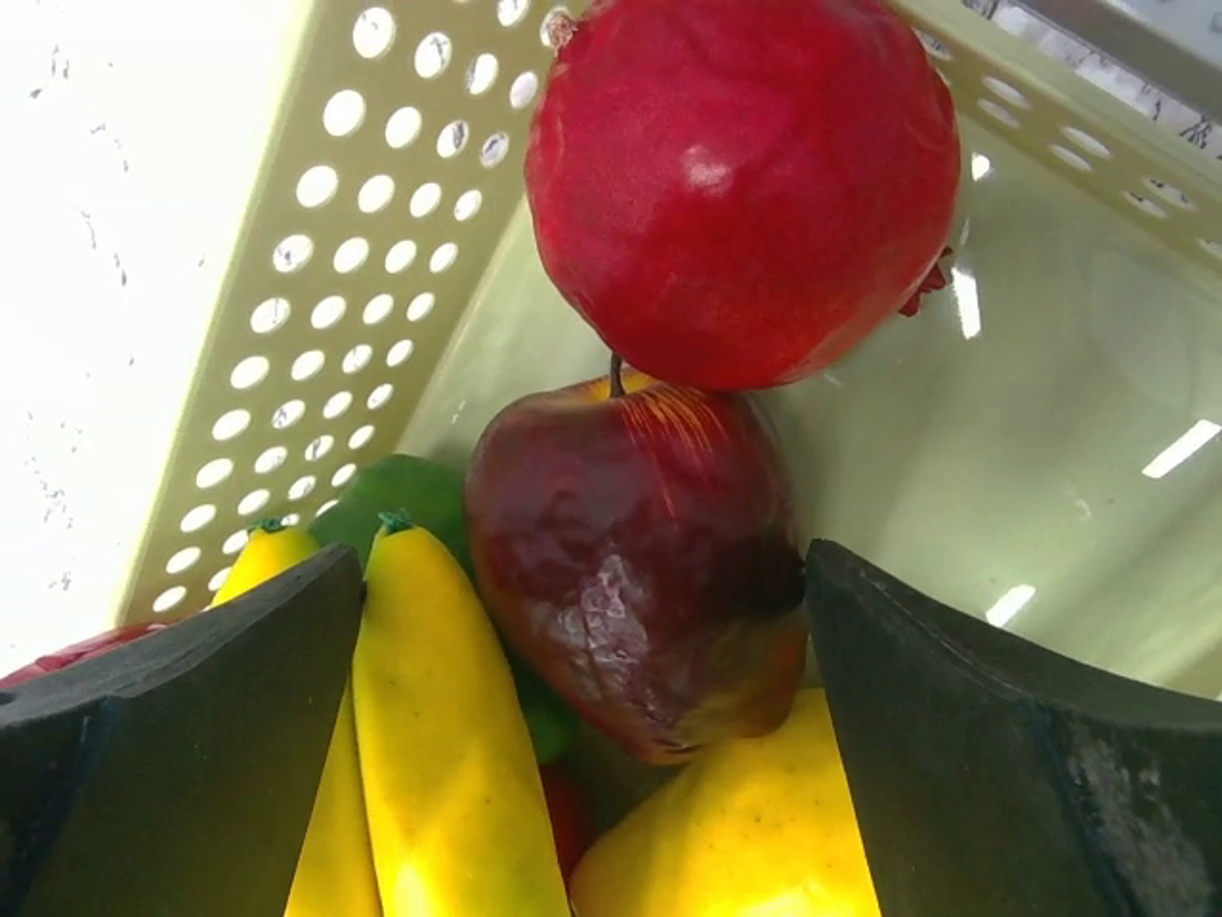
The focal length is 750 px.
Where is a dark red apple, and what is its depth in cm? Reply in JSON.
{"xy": [631, 574], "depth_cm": 13.0}
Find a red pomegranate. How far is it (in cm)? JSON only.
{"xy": [745, 182], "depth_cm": 10.1}
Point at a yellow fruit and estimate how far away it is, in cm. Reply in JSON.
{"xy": [745, 849], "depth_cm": 15.8}
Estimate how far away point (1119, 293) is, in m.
0.15
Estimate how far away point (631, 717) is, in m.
0.14
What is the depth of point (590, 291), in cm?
11.9
